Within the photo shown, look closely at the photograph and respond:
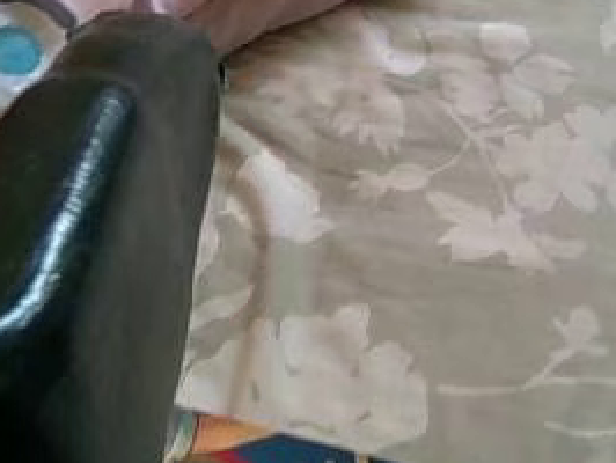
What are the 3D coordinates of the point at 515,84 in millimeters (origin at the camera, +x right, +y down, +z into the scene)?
(108, -78, 479)

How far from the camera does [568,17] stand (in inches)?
19.88

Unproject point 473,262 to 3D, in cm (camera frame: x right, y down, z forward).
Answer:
(7.5, 1.4, 42.0)

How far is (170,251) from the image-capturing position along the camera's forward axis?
82 millimetres

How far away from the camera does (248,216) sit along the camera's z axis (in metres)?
0.440

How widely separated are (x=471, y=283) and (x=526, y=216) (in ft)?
0.155

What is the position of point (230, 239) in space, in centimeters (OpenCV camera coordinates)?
(-3.5, 0.3, 43.4)

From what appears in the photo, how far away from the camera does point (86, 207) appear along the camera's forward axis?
0.065 metres

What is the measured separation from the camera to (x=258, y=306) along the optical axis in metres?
0.414

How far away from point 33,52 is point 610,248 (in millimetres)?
272

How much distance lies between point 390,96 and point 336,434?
18.2 centimetres

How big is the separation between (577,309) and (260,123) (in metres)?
0.180

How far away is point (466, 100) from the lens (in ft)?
1.557

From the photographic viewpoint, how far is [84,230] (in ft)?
0.210

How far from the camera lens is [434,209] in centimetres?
43.9

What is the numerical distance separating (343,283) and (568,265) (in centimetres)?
10.3

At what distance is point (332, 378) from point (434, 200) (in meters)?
0.102

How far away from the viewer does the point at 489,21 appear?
50.3 cm
